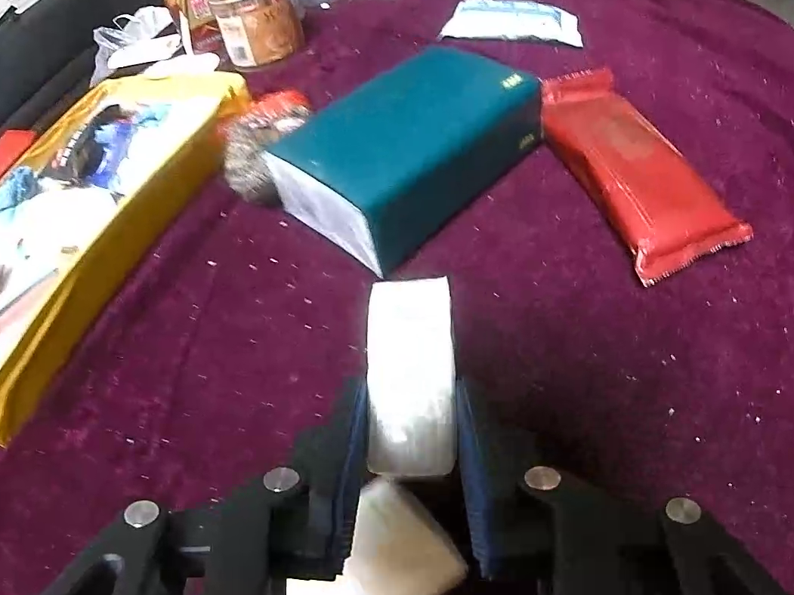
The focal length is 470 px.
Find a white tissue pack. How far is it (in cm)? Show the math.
Location: (411, 369)
Edge pixels: (366, 379), (455, 378)
Size in pixels = √((455 - 366)² + (379 - 378)²) = 89 px
Physical size ≈ 2.3 cm
Distance = focal length · physical size / size in pixels = 470 · 2.3 / 89 = 12.1 cm
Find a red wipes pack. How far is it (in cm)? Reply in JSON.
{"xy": [640, 182], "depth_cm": 22.9}
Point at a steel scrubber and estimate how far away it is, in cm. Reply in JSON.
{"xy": [253, 152], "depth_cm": 25.5}
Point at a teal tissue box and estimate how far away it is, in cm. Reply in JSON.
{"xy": [415, 145], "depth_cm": 21.9}
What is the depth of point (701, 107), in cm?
30.9
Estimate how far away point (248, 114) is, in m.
0.273
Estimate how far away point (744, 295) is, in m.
0.201
